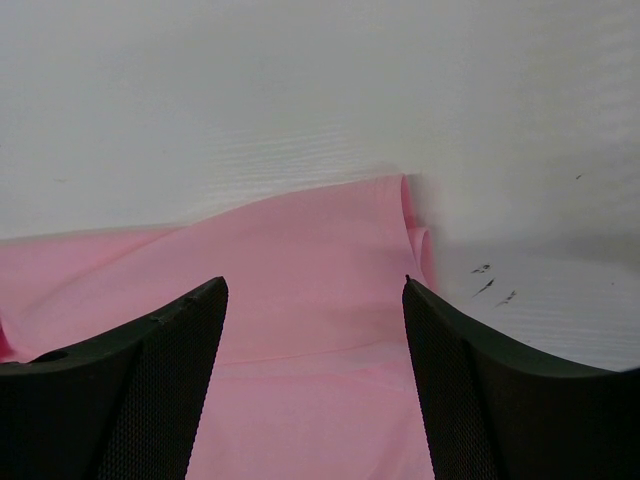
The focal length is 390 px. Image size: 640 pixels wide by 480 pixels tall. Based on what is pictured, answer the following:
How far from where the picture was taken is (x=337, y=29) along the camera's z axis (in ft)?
0.834

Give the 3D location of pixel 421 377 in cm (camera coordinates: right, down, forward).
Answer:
(2.8, 4.3, 11.9)

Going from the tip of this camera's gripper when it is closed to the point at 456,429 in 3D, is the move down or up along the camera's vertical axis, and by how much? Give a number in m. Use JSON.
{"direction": "down", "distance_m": 0.024}

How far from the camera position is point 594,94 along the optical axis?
0.214m

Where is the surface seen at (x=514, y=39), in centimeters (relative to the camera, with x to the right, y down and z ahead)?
(10.7, -11.4, 22.4)

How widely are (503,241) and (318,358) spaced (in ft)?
0.461

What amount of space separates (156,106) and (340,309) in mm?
206

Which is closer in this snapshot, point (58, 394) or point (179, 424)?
point (58, 394)

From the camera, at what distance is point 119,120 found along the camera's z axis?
1.009ft

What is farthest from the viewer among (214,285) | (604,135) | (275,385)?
(275,385)

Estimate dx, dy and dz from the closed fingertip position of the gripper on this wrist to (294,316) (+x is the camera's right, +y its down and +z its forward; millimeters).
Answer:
(-18, 35, 121)

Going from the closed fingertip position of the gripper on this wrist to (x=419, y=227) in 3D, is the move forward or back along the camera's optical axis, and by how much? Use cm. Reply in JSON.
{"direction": "forward", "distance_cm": 9.5}

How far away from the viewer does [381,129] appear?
248 millimetres

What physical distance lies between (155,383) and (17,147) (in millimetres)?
360

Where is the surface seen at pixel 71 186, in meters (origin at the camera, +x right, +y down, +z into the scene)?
(-0.215, -0.042, 0.324)

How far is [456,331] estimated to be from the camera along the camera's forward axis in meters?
0.094

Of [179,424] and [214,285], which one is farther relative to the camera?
[214,285]

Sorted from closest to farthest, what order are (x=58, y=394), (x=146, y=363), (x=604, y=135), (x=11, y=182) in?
1. (x=58, y=394)
2. (x=146, y=363)
3. (x=604, y=135)
4. (x=11, y=182)

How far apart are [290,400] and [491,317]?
14.6 centimetres

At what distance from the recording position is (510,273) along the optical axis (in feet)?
0.754

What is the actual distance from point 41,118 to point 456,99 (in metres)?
0.336

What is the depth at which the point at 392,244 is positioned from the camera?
249 millimetres

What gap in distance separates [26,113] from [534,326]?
427 mm

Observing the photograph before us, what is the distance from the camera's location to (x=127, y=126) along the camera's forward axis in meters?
0.305

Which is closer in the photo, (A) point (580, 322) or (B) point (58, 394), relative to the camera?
(B) point (58, 394)

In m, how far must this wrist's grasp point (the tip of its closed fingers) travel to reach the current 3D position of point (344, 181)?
0.122

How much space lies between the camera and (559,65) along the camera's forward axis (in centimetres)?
21.8
